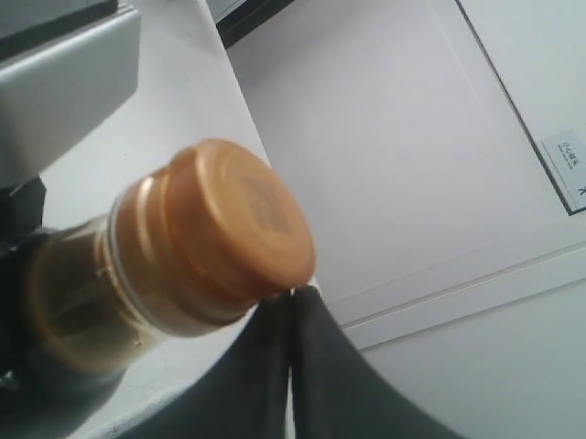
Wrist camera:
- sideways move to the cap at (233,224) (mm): 12 to the left
